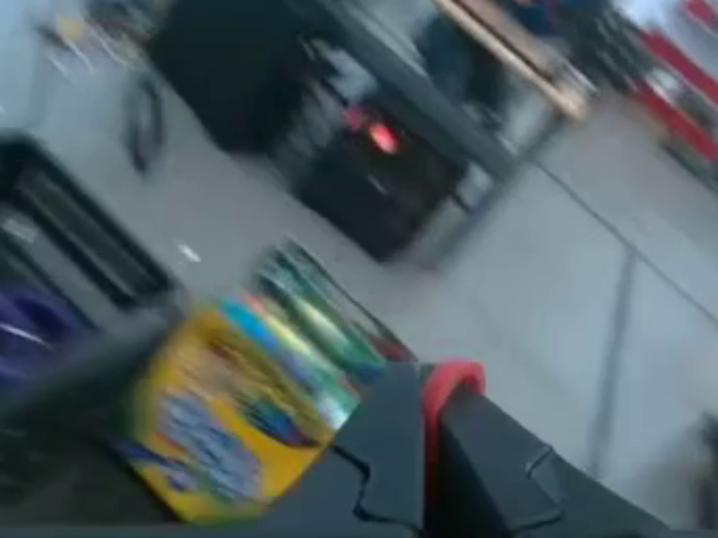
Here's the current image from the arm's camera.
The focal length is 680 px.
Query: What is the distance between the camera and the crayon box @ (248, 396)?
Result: 250 millimetres, roughly.
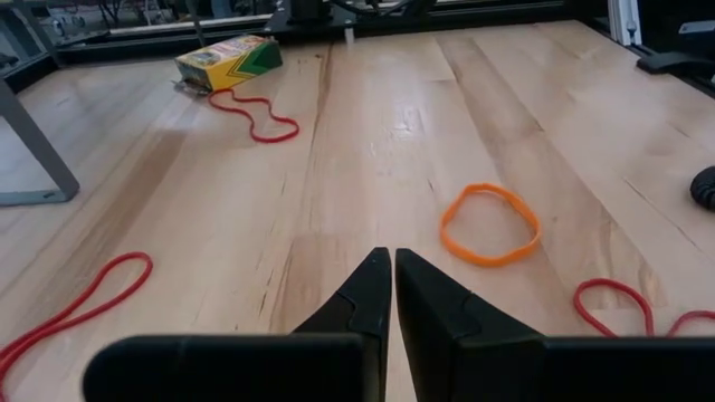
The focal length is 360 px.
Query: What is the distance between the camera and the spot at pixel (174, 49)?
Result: 503 millimetres, roughly.
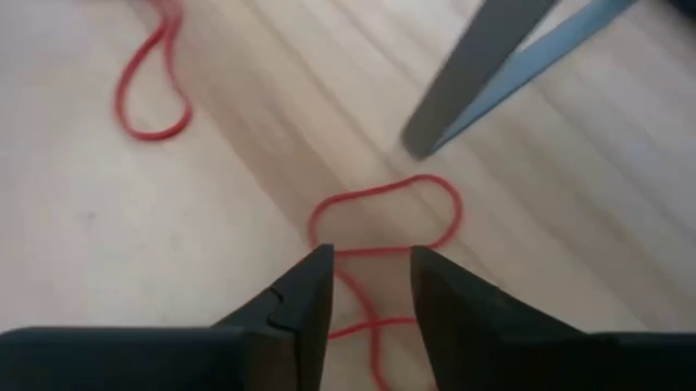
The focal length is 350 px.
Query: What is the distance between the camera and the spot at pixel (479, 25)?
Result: 93 millimetres, roughly.
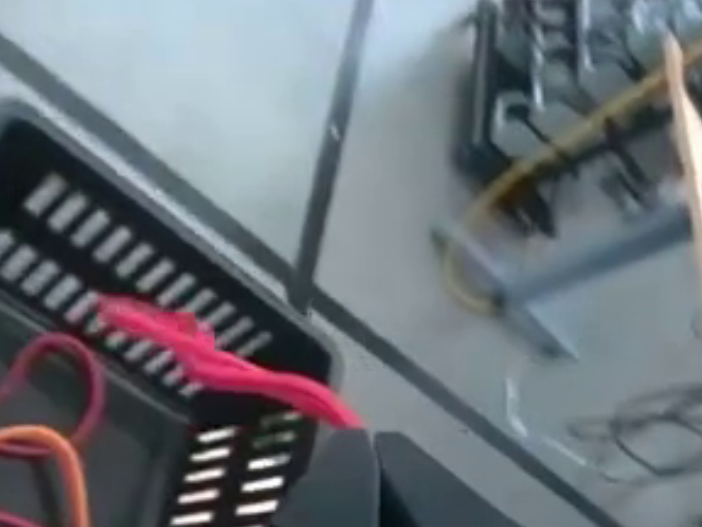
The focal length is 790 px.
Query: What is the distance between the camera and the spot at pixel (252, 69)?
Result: 2060 millimetres, roughly.
